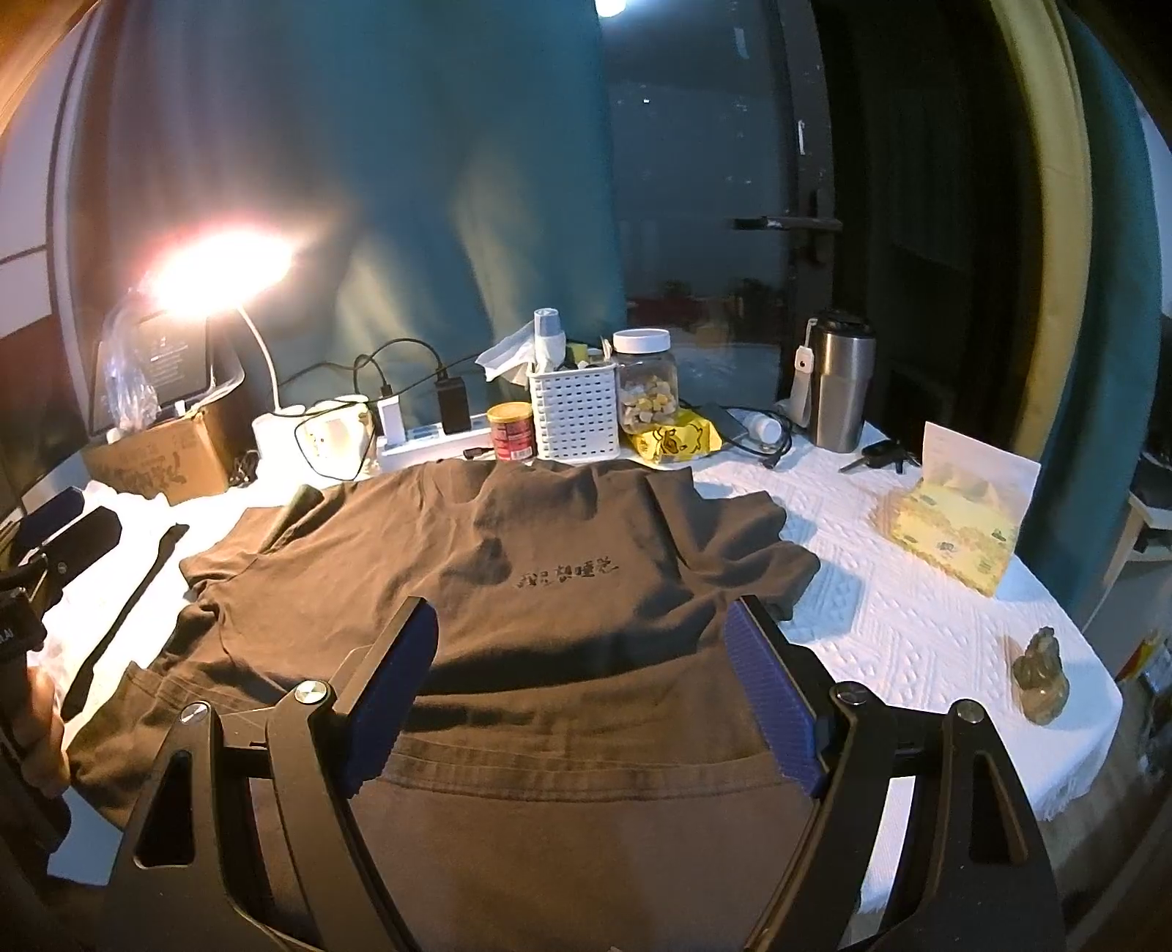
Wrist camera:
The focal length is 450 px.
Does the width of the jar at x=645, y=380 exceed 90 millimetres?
no

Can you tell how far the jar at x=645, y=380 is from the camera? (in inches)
19.4 inches

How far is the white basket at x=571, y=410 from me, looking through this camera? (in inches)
19.7 inches

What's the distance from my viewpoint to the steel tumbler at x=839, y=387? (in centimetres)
46.5 centimetres

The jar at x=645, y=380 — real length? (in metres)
0.113 metres

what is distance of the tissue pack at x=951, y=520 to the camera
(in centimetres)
28.6 centimetres

